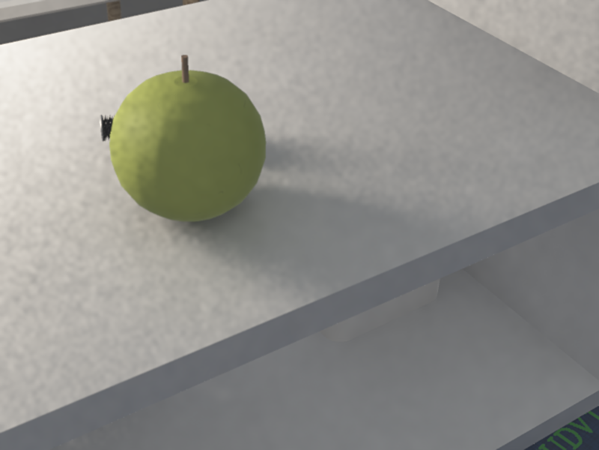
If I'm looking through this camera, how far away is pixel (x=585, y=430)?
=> 19.7 inches
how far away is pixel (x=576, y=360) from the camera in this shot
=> 20.5 inches
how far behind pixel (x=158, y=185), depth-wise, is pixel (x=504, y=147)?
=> 3.3 inches
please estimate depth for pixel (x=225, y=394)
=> 19.3 inches
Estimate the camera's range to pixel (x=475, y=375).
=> 20.1 inches
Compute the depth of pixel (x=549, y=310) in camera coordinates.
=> 20.8 inches
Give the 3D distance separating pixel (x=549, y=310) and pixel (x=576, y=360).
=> 1.3 inches
